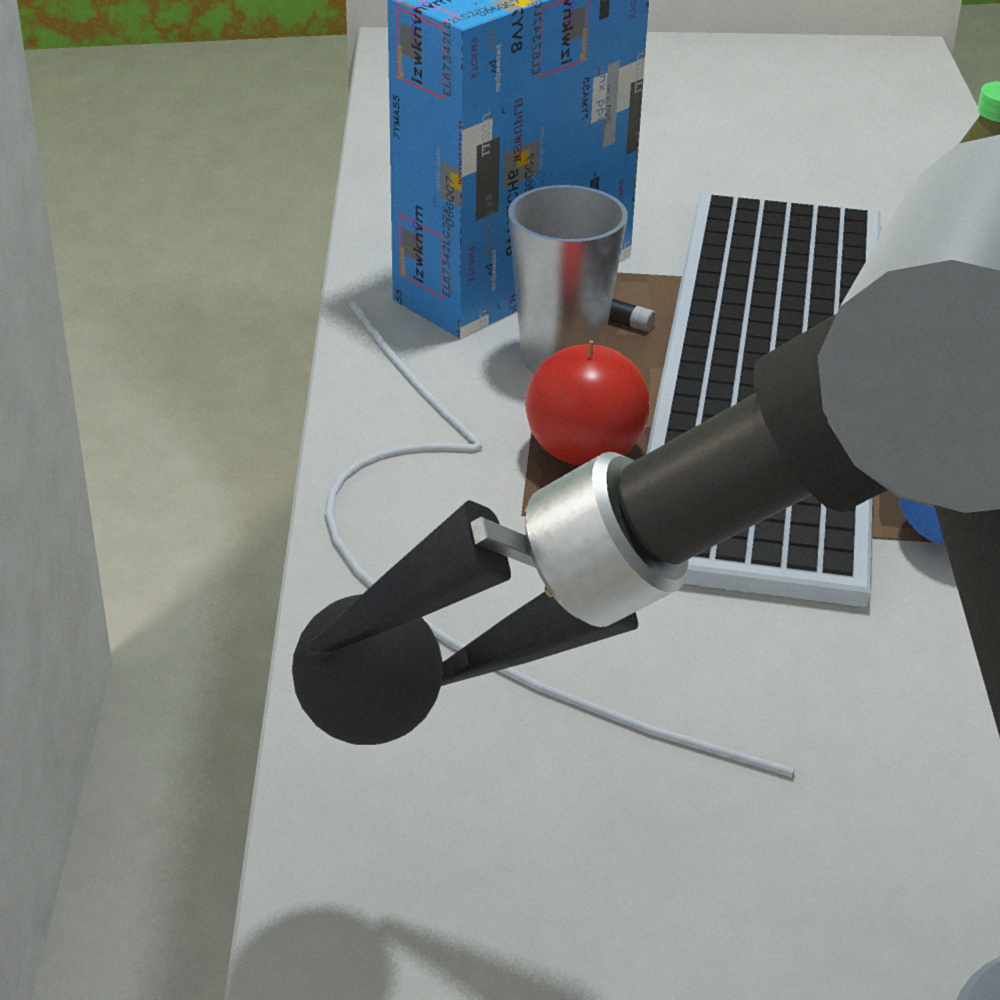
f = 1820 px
Taking depth into account, the cup at (564, 269) and the ball at (369, 680) are 42.2 cm apart.
From where the picture was taken, the ball at (369, 680) is about 72.5 cm away.
distance from the spot at pixel (612, 386) to the spot at pixel (960, 509) is roughly 49.3 cm
The z-distance from the camera to the cup at (564, 269) is 108.0 cm.
A string stretched from the spot at pixel (448, 419) to the spot at pixel (641, 50) would measure 28.0 cm.
The 3D distance between the spot at pixel (609, 227) and the spot at pixel (509, 635) comes to 43.1 cm.
